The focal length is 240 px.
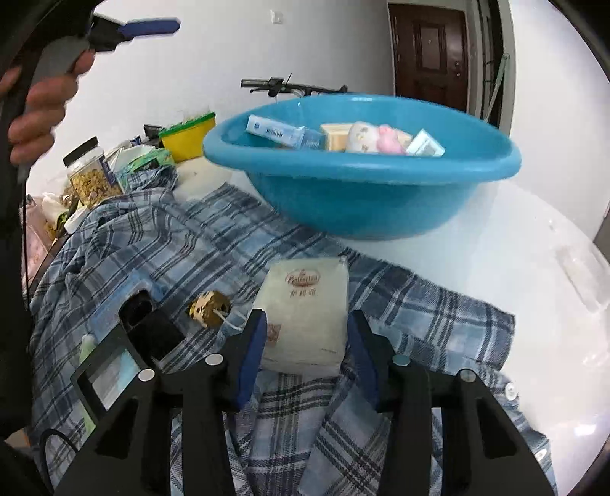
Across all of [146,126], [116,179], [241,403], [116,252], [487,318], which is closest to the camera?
[241,403]

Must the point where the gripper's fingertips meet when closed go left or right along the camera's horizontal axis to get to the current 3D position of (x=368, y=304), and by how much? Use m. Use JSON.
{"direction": "right", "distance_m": 0.043}

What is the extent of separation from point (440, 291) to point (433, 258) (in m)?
0.039

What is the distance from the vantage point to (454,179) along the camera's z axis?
97 mm

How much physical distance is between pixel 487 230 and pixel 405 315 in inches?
6.16

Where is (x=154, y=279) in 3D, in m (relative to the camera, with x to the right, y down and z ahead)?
(-0.149, 0.025, 0.200)

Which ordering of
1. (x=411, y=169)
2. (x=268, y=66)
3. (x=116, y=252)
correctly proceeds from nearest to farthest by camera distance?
(x=411, y=169)
(x=116, y=252)
(x=268, y=66)

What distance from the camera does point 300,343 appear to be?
3.94 inches

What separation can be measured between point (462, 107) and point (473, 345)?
405.7 cm

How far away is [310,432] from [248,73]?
4.087 feet

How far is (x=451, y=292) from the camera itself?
0.150 metres

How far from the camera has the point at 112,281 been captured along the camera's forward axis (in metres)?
0.204

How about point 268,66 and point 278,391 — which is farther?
point 268,66

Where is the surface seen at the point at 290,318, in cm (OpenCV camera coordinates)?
(-0.6, 3.1, 11.0)

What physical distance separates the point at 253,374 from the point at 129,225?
279 mm

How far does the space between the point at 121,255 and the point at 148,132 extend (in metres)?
0.547

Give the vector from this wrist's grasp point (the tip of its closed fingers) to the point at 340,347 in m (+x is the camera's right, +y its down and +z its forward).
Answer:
(0.015, 0.004, -0.033)

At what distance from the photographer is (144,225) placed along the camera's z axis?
253 mm

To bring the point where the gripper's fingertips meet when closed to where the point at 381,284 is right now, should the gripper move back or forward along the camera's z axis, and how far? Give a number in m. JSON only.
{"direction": "forward", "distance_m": 0.027}

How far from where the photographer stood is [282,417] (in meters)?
0.107

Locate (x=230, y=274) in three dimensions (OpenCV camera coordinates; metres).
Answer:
(-0.062, 0.016, 0.192)

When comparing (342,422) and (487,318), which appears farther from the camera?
(487,318)

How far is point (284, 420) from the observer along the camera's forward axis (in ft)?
0.349

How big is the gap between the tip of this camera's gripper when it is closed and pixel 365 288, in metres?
0.052

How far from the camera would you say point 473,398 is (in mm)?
51

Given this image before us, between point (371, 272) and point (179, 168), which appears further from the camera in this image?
point (179, 168)

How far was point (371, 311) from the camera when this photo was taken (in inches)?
5.88
